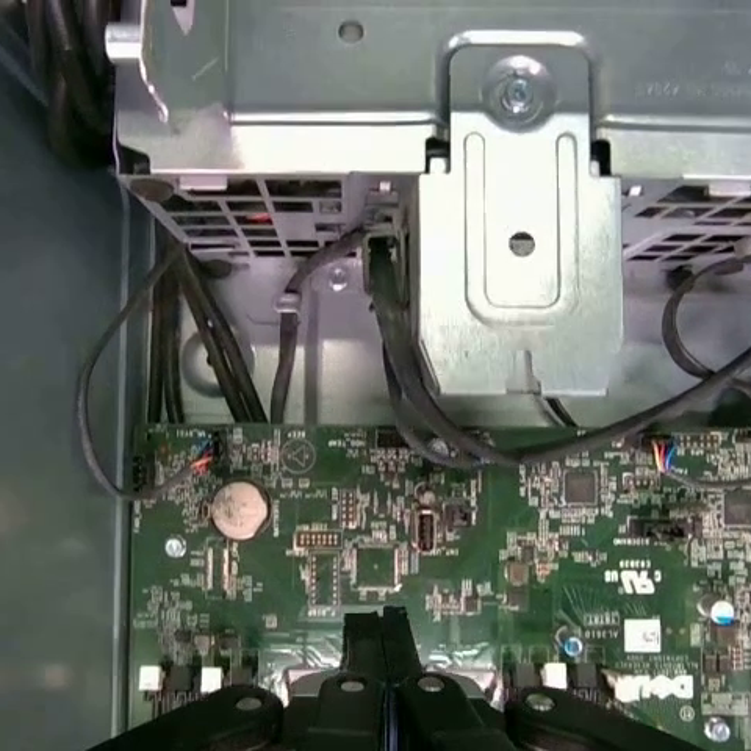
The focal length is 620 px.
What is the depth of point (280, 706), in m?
0.102
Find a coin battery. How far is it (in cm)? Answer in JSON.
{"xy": [240, 504], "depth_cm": 21.8}
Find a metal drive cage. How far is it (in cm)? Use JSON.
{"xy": [521, 235], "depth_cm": 14.8}
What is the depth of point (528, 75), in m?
0.147
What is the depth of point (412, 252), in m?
0.154
